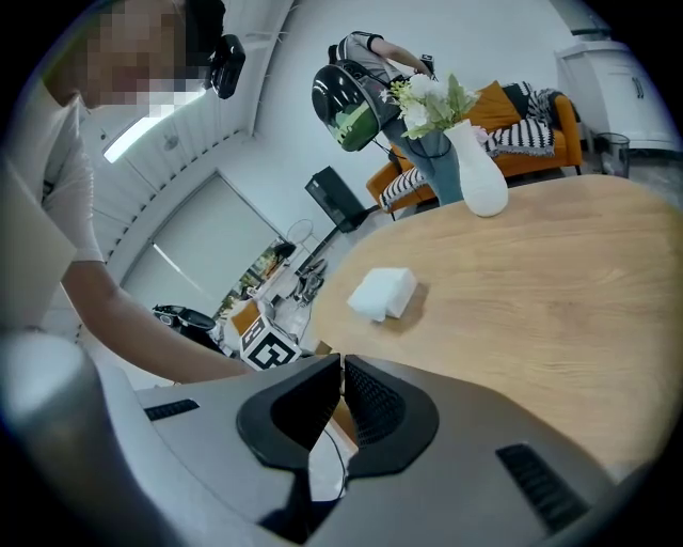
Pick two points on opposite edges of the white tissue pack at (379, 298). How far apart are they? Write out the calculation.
Physical size ≈ 10.8 cm
Endpoints: (369, 319), (394, 268)
Size in pixels = √((394 − 369)² + (319 − 268)²) = 57 px
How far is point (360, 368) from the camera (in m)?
0.086
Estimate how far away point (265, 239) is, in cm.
276.4
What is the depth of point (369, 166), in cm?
187.3
